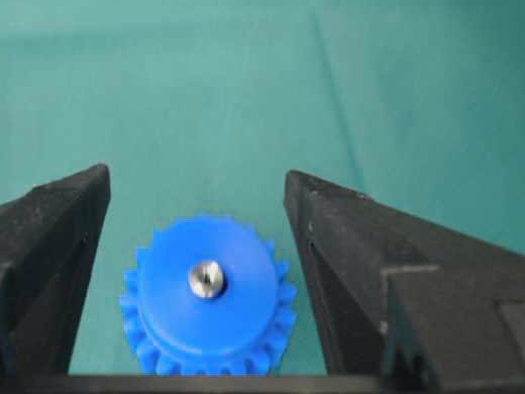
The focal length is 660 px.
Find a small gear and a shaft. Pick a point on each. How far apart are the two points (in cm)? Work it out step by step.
Small gear: pixel (207, 302), depth ≈ 22.4 cm
Shaft: pixel (205, 277), depth ≈ 22.4 cm
Difference in the image plane ≈ 0.9 cm
Depth difference = 22.4 - 22.4 = 0.0 cm
Distance = sqrt(difference in the image plane^2 + depth difference^2) = sqrt(0.9^2 + 0.0^2) = 0.9 cm
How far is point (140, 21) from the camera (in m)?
0.343
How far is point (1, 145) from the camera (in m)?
0.305
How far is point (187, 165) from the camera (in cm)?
30.1
